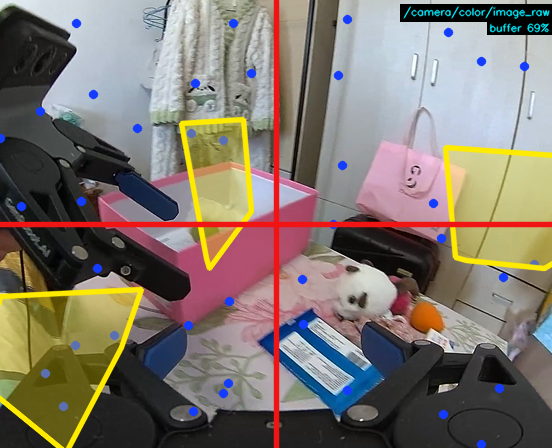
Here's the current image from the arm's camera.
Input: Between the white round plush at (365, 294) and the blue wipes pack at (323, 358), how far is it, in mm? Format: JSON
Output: {"estimate_mm": 97}
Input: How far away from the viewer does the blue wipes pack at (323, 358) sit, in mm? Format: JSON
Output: {"estimate_mm": 292}
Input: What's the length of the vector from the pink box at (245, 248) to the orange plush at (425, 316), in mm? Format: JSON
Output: {"estimate_mm": 261}
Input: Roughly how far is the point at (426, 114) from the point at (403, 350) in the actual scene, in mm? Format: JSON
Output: {"estimate_mm": 1018}
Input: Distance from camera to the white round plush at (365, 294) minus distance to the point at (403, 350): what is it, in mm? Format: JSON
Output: {"estimate_mm": 252}
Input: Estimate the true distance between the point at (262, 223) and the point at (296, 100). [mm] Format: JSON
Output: {"estimate_mm": 1063}
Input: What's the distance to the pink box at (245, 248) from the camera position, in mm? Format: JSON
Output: {"estimate_mm": 371}
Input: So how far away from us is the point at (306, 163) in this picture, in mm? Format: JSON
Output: {"estimate_mm": 1423}
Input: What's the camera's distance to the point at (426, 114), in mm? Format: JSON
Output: {"estimate_mm": 887}
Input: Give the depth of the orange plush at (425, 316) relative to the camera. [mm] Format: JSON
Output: {"estimate_mm": 358}
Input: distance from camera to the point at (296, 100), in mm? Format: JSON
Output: {"estimate_mm": 1278}
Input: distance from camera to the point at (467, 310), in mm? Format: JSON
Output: {"estimate_mm": 977}
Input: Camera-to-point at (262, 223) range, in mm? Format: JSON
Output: {"estimate_mm": 383}
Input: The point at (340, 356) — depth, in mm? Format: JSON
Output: {"estimate_mm": 292}
